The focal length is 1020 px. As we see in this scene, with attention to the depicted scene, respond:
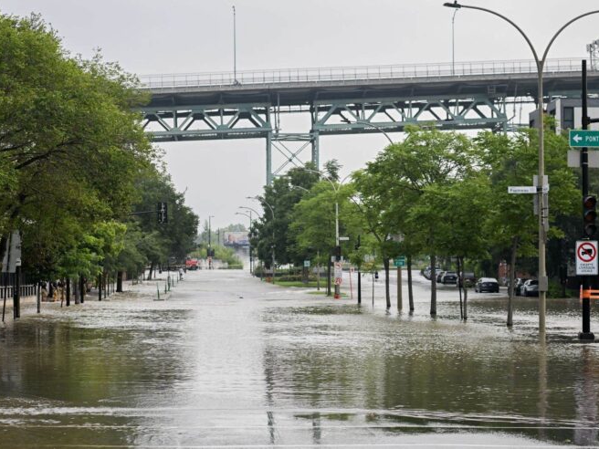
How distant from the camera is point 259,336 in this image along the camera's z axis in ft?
98.2

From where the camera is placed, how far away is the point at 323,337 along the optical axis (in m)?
29.5

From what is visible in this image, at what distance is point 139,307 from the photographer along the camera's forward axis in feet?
178

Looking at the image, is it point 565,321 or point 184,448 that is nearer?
point 184,448

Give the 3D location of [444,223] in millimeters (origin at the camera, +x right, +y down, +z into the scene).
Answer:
(5702, -54, 40159)

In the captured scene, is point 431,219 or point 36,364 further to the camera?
point 431,219

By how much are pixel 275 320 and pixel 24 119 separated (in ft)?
43.3

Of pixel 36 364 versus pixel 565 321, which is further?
pixel 565 321

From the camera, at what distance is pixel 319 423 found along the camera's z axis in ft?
42.9

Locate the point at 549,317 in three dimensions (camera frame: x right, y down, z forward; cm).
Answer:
(1060, 393, 4320)

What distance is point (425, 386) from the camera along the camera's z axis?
17.3m

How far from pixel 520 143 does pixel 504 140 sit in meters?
0.74

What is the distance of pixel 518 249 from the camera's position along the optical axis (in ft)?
125

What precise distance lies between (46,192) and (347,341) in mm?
11334

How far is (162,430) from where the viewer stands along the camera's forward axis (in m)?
12.6

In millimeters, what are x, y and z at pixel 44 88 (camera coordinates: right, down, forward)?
(-7680, -4109, 30885)

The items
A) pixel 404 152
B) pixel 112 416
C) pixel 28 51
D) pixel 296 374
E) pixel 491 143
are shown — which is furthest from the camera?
pixel 404 152

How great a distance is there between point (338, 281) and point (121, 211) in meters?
26.1

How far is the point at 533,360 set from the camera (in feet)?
73.7

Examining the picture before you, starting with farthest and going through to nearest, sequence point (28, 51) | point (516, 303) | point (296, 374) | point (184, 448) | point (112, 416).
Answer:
point (516, 303) → point (28, 51) → point (296, 374) → point (112, 416) → point (184, 448)

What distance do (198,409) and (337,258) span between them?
1923 inches

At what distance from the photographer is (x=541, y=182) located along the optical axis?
3069cm

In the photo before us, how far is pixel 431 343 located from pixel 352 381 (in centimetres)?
960
